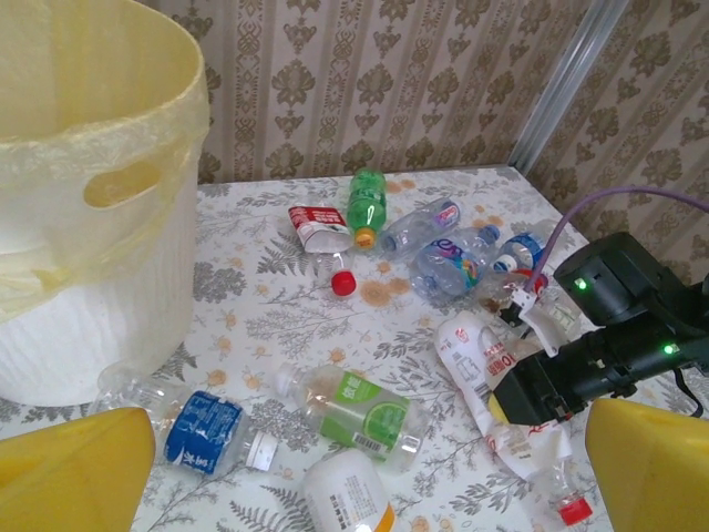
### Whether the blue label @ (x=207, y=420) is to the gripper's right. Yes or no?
No

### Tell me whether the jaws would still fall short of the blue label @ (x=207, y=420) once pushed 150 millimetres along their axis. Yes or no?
Yes

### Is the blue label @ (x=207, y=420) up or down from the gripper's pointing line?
Down

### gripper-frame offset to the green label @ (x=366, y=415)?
Right 5 millimetres, then down 238 millimetres, then forward 242 millimetres

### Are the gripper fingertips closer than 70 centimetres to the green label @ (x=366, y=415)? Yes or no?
Yes

